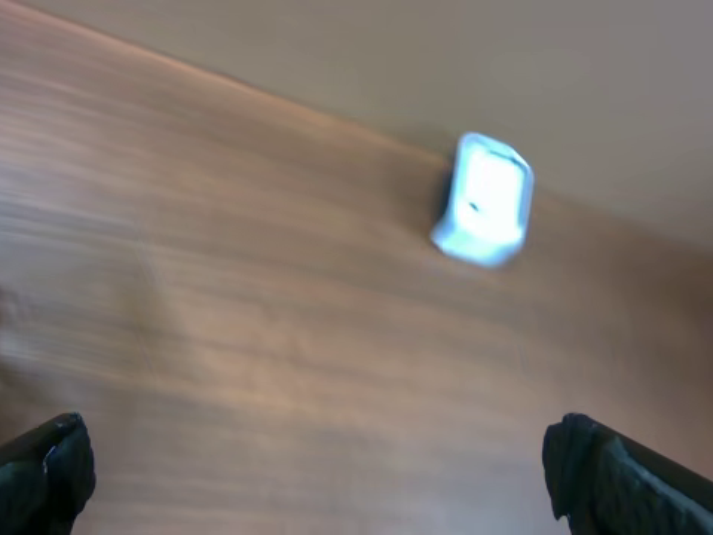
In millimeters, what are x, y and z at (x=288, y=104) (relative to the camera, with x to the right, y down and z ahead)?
(-86, -206, 606)

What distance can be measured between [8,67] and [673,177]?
32.61 inches

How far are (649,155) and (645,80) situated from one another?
0.447 feet

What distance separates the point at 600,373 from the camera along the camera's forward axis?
0.628 metres

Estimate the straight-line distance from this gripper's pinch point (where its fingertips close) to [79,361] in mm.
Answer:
374

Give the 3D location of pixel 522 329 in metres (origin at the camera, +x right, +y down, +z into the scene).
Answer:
(0.202, 0.076, 0.606)

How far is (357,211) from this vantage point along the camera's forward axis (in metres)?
0.578

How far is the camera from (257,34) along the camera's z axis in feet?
1.738

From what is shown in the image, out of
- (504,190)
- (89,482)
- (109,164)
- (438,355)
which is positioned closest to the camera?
(89,482)

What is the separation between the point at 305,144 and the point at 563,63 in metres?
0.301

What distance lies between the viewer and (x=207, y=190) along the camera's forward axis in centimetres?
50.8

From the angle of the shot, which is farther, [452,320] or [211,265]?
[452,320]

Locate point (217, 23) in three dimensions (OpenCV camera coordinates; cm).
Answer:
(-15.3, -26.9, 51.9)

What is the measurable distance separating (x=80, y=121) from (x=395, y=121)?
372mm

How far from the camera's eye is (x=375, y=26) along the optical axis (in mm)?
512

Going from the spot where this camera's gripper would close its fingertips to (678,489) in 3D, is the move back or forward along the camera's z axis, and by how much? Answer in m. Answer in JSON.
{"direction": "back", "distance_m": 0.027}

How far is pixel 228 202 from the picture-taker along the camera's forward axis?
512 mm

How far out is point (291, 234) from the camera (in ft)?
1.732

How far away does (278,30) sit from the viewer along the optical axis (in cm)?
52.5

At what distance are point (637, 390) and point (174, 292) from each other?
0.585m

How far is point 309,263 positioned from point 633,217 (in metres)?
0.554

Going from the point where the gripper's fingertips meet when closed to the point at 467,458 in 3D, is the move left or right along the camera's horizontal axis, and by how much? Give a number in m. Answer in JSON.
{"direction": "right", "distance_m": 0.120}

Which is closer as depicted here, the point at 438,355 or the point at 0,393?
the point at 0,393

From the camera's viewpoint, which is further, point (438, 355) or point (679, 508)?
point (438, 355)

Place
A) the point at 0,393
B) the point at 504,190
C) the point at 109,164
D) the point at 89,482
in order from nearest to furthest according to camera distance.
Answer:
the point at 89,482, the point at 0,393, the point at 109,164, the point at 504,190

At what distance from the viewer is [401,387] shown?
50.5 centimetres

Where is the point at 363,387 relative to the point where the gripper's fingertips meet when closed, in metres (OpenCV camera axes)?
(0.013, 0.086, 0.392)
